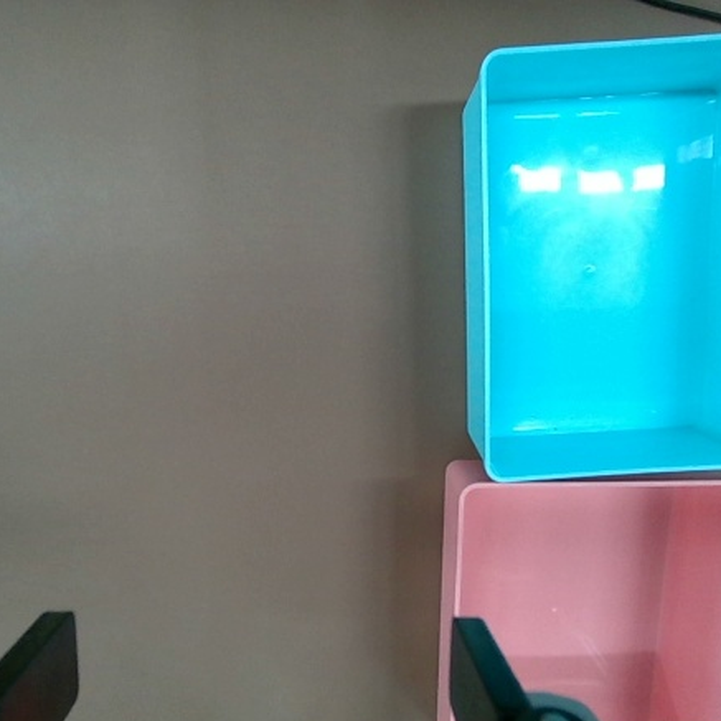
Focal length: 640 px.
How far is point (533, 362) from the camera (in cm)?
58.9
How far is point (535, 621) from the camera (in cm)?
63.4
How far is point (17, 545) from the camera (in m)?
0.621
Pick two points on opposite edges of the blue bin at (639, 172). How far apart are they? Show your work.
True span ≈ 32.1 cm
Edge pixels: (642, 41), (649, 471)
Apparent span = √((649 - 642)² + (471 - 41)²) = 430 px
